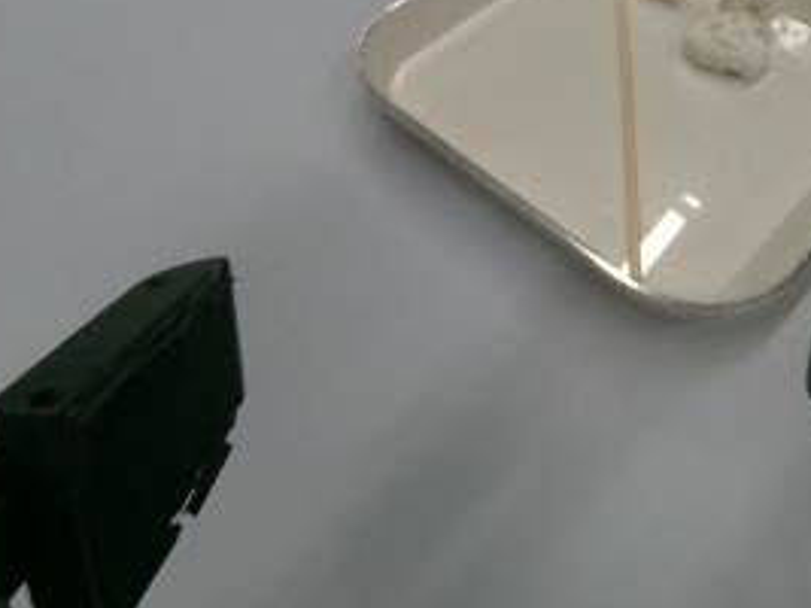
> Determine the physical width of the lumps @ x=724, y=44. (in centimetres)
1.9 centimetres
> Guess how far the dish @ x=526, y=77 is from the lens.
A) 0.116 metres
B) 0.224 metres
B
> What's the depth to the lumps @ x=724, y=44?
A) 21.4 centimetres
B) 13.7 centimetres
A
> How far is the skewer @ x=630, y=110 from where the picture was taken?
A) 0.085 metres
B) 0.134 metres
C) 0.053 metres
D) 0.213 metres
D
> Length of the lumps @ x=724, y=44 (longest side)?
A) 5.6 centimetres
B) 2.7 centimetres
B
